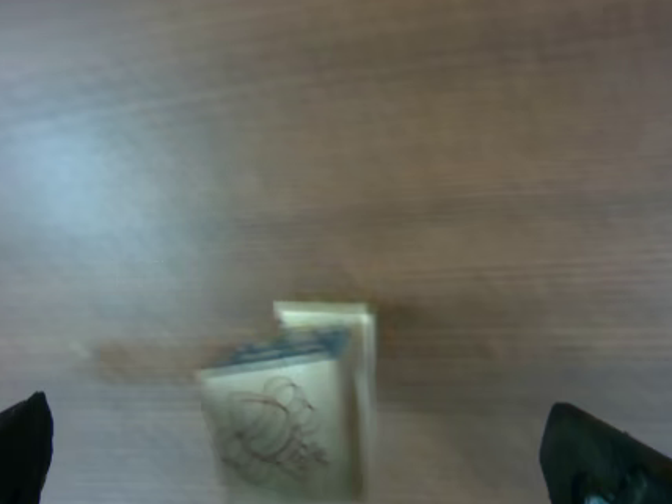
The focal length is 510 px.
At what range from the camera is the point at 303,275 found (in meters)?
0.193

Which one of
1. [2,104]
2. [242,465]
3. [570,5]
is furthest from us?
[2,104]

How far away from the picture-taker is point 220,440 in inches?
4.27

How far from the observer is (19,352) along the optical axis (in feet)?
0.686

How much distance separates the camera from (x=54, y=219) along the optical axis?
203 millimetres

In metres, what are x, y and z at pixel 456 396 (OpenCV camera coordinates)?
(0.043, 0.052, 0.189)

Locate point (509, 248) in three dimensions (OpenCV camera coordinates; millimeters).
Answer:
(60, -1, 184)

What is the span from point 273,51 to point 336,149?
4.5 cm

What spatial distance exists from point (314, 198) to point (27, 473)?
130mm

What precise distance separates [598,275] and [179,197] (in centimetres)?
15.5

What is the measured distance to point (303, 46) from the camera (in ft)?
0.617

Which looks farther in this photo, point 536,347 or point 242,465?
point 536,347

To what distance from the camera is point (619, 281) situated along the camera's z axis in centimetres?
18.1

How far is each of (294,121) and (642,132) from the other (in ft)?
0.392

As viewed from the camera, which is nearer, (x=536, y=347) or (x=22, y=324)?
(x=536, y=347)

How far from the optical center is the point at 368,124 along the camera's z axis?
187 mm

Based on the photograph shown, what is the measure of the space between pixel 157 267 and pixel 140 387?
0.163 ft

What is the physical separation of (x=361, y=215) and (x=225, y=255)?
55 millimetres

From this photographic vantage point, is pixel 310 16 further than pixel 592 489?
Yes

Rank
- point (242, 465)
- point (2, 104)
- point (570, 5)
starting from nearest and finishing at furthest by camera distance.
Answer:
point (242, 465), point (570, 5), point (2, 104)

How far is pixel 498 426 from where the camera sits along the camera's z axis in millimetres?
188

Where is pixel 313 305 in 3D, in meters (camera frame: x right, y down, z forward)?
(-0.009, 0.020, 0.192)

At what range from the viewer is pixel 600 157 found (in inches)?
7.04
